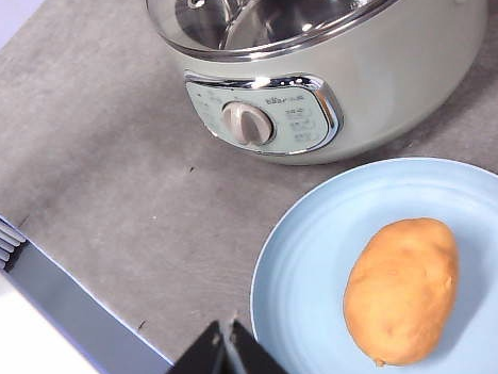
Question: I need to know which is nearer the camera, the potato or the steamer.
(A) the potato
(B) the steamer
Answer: A

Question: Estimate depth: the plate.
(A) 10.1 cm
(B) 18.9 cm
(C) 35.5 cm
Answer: C

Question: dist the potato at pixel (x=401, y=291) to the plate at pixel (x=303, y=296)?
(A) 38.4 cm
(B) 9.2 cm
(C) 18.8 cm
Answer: B

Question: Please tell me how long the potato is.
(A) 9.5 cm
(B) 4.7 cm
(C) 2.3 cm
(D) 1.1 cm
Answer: A

